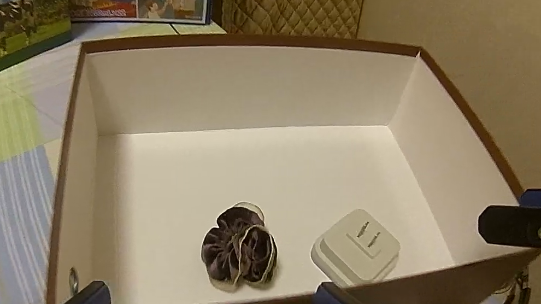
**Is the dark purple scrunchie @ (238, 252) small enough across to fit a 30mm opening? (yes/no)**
no

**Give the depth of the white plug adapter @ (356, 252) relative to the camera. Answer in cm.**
approx. 32.3cm

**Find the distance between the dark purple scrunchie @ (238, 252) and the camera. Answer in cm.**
approx. 31.6cm

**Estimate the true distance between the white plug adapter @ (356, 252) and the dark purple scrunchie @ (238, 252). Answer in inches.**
approx. 3.9in

